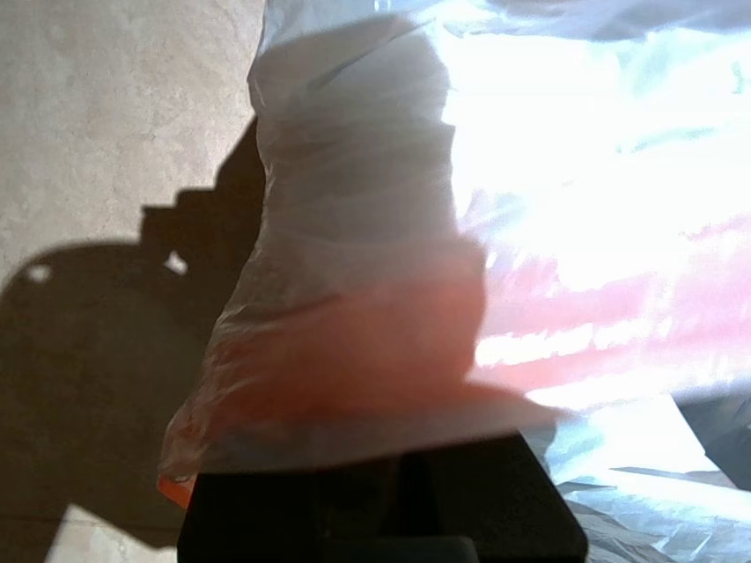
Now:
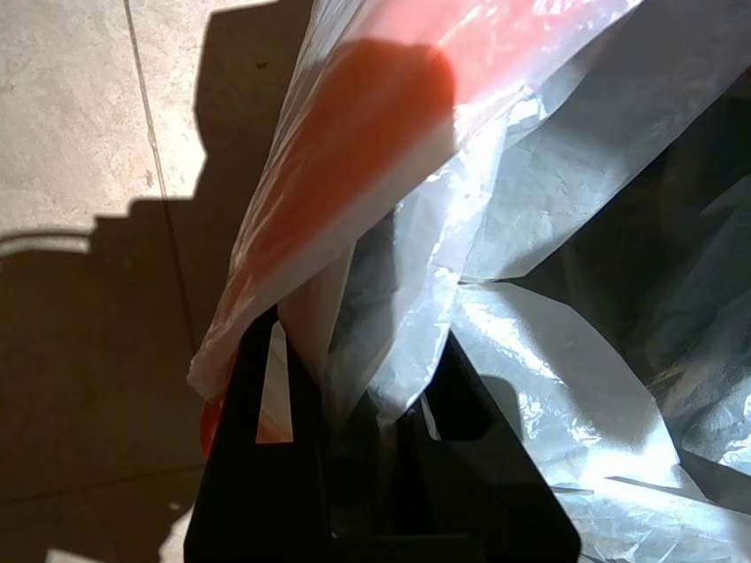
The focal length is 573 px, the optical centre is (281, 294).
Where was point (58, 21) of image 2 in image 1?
[212, 87]
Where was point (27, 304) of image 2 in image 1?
[112, 339]
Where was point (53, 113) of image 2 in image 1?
[184, 169]
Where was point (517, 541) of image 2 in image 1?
on the gripper
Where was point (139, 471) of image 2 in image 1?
[173, 524]
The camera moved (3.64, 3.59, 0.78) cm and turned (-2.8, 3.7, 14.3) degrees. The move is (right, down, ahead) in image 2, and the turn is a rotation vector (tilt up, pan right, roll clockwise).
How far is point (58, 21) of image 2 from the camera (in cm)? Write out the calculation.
Same point in image 1: (212, 87)
Lens distortion: small
Without the rotation = (212, 87) rotated by (2.8, -3.7, -14.3) degrees = (119, 81)
Parallax in x = 119 − 58 = 61 px
Pixels from centre = 119 − 281 = -162 px
Depth = (focal length × move right − pixels from centre × move ahead) / parallax = (573 × 3.64 − (-162) × 0.78) / 61 = (2085.72 − (-126.36)) / 61 = 2212.08 / 61 = 36.3 cm
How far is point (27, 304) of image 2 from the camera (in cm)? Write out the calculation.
Same point in image 1: (112, 339)
Lens distortion: small
Without the rotation = (112, 339) rotated by (2.8, -3.7, -14.3) degrees = (85, 357)
Parallax in x = 85 − 27 = 58 px
Pixels from centre = 85 − 281 = -196 px
Depth = (focal length × move right − pixels from centre × move ahead) / parallax = (573 × 3.64 − (-196) × 0.78) / 58 = (2085.72 − (-152.88)) / 58 = 2238.6 / 58 = 38.6 cm
